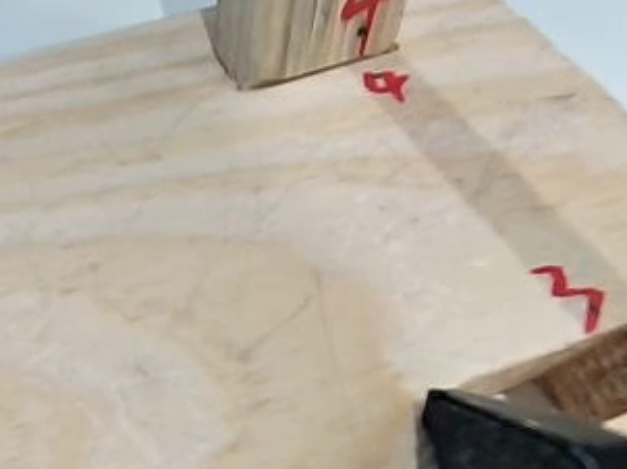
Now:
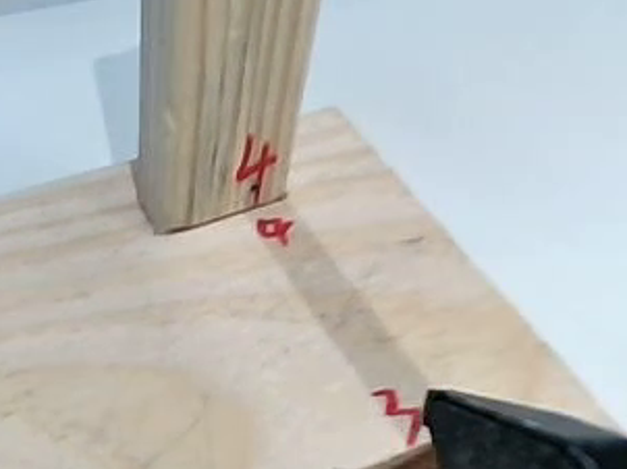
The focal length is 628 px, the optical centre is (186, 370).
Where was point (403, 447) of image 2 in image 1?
[581, 334]
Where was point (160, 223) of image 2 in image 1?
[245, 75]
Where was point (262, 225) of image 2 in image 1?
[370, 79]
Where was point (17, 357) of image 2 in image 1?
[79, 226]
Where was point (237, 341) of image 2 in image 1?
[351, 209]
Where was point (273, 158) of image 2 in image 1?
out of view
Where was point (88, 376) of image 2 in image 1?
[167, 248]
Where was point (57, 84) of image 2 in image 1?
out of view
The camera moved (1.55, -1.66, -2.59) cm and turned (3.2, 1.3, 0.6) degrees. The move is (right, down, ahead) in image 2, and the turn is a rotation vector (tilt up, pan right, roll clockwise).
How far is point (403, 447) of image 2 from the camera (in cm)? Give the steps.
Match in image 1: (581, 334)
Lens distortion: small
Without the rotation = (581, 334) rotated by (-3.2, -1.3, -0.6) degrees = (560, 365)
Shift in x = 560 - 403 = 157 px
Pixels from centre = 560 - 186 = 374 px
Depth = (focal length * move right - pixels from centre * move ahead) / shift = (628 * 1.55 - 374 * (-2.59)) / 157 = (973.4 - (-968.66)) / 157 = 1942.06 / 157 = 12.4 cm
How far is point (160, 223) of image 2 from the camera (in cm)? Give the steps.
Match in image 1: (245, 75)
Lens distortion: small
Without the rotation = (245, 75) rotated by (-3.2, -1.3, -0.6) degrees = (227, 117)
Shift in y = 117 - 223 = -106 px
Pixels from centre = 117 - 370 = -253 px
Depth = (focal length * move down - pixels from centre * move ahead) / shift = (628 * (-1.66) - (-253) * (-2.59)) / (-106) = (-1042.48 - 655.27) / (-106) = -1697.75 / (-106) = 16.0 cm
